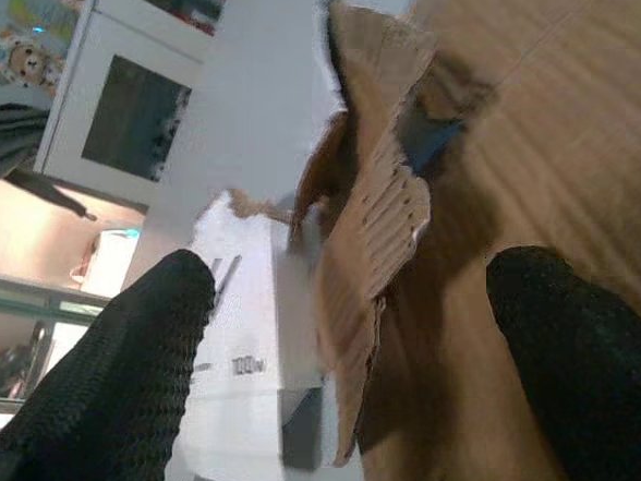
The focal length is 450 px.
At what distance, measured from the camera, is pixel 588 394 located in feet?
0.223

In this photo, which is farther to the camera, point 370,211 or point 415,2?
point 415,2

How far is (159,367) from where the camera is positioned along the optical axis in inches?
2.86

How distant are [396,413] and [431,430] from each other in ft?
0.039

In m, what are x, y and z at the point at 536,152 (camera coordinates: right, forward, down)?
(0.053, 0.108, -0.022)

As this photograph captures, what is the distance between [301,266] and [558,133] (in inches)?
3.89

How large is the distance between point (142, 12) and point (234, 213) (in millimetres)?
853

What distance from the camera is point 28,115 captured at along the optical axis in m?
1.061

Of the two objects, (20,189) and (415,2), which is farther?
(20,189)

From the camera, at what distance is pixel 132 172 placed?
0.949 meters

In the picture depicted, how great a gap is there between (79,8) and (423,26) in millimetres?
1120

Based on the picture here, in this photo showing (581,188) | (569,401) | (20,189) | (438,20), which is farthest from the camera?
(20,189)

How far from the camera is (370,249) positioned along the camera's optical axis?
0.116 m

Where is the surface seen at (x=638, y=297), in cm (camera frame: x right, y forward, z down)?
(5.9, 8.2, 1.1)

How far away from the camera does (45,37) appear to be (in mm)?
995

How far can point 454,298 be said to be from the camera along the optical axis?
0.112 metres

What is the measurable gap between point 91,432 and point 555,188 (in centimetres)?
10.1

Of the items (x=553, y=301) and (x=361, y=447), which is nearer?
(x=553, y=301)

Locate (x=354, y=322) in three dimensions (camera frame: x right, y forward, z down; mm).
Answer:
(9, 120, 22)

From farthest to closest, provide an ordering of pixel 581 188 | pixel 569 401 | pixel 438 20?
pixel 438 20 → pixel 581 188 → pixel 569 401

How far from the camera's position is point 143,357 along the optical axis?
6.8 centimetres

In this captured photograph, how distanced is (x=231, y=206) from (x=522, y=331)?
0.140 m

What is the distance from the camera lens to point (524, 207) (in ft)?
0.348
